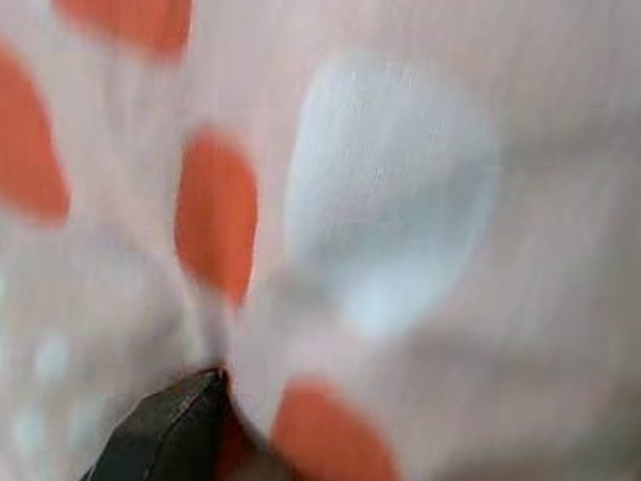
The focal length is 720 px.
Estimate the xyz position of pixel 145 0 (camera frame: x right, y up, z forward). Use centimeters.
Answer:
(-2.0, 2.8, 9.0)

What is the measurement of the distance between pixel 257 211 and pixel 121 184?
0.028 metres

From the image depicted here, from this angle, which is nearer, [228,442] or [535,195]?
[535,195]

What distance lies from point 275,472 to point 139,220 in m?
0.038

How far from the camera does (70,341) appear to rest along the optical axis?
0.110 metres

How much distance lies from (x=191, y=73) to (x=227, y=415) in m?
0.042

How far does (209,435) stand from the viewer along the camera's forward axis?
0.305ft

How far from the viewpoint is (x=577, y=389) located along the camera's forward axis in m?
0.069

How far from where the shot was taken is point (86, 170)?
0.342 feet

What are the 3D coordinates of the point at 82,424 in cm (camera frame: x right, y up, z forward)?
(-3.6, -2.8, 11.1)

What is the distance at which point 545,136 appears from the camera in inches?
2.46

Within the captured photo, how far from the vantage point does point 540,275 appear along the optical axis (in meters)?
0.065

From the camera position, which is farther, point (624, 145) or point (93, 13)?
point (93, 13)

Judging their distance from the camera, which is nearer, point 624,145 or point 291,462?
point 624,145

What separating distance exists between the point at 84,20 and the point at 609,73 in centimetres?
6.6

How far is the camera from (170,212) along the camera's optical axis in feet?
0.321

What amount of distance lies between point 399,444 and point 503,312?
0.063 ft

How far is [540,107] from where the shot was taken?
0.062m

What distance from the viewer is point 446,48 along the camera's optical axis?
0.207ft

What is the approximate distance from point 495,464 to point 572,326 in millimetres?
18

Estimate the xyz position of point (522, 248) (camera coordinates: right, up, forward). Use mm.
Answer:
(18, -1, 65)
